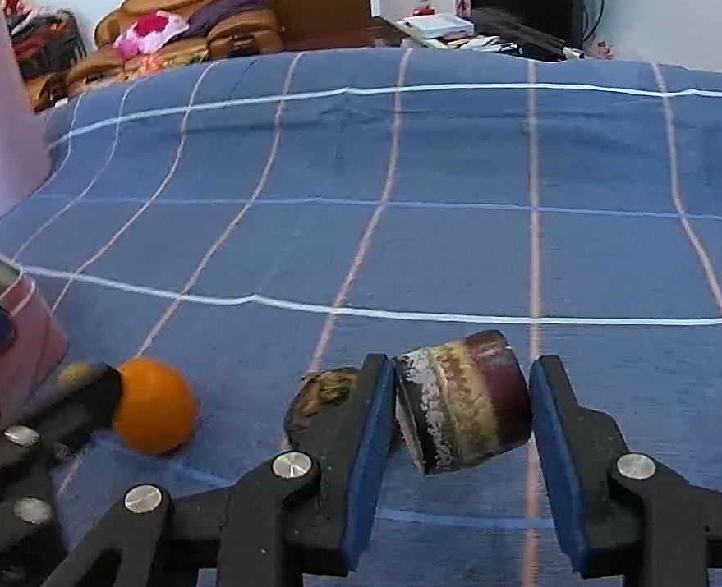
pixel (645, 363) compared to pixel (593, 54), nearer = pixel (645, 363)
nearest pick (pixel (264, 543), pixel (572, 355)) = pixel (264, 543)
3D dist pixel (572, 355) to pixel (645, 363) = 30 millimeters
pixel (338, 94) camera range = 331 millimeters
viewer distance to pixel (169, 12) = 3063 millimeters
real distance pixel (621, 92) to pixel (264, 543) = 312 millimeters
camera-to-pixel (621, 92) distance = 267 millimeters
